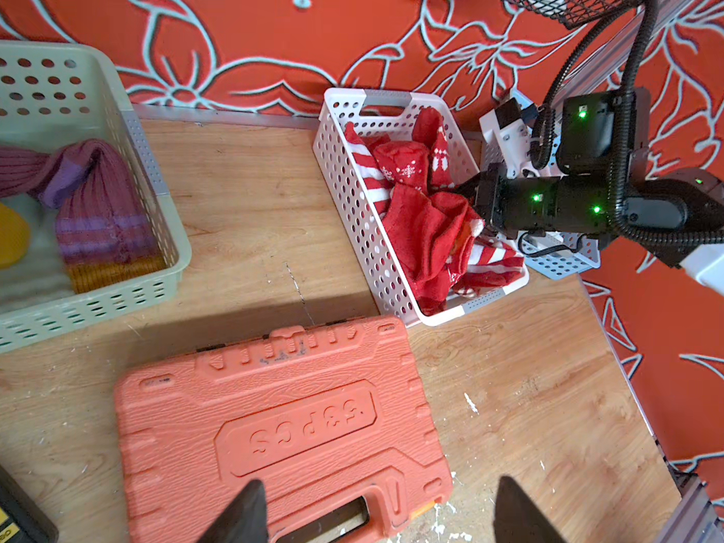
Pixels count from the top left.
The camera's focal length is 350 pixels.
**In the approach direction, what's the distance between the fingertips and the green basket located at x=39, y=320? Don't use digits.**
Fifteen centimetres

**How far should the hand move laterally to line up with the green basket located at x=39, y=320? Don't use digits.**
Left: twenty-four centimetres

